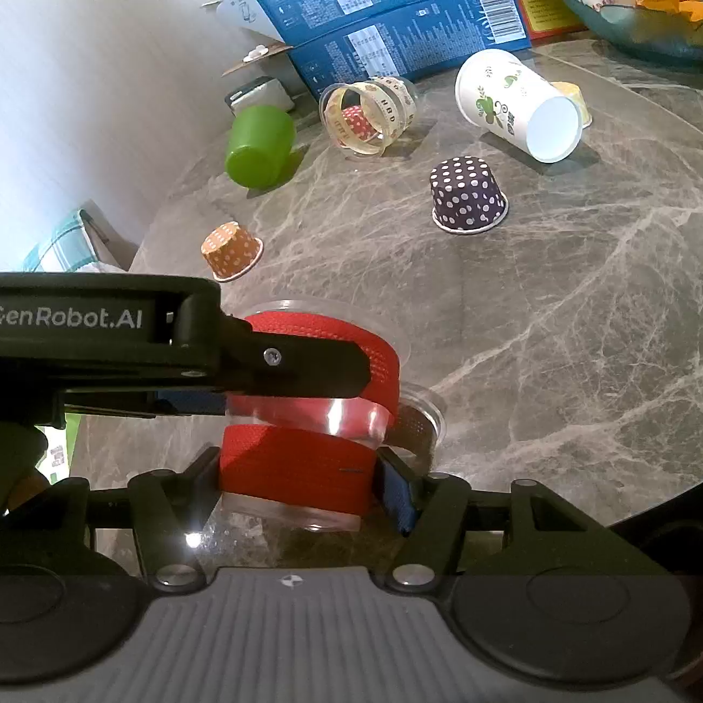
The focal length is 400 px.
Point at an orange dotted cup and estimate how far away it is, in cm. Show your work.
Pixel: (231, 252)
Endpoints: (210, 267), (251, 234)
Size in the image = √((251 - 210)² + (267 - 234)²) = 53 px
Physical size ≈ 4.0 cm
Depth = focal length × physical size / size in the image = 400 × 4.0 / 53 = 30.2 cm
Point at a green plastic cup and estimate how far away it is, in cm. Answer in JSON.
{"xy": [264, 133], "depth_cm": 35.3}
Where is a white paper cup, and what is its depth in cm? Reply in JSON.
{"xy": [502, 96], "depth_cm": 19.1}
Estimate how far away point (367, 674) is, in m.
0.036
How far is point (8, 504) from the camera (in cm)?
8.7
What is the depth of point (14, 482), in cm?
9.1
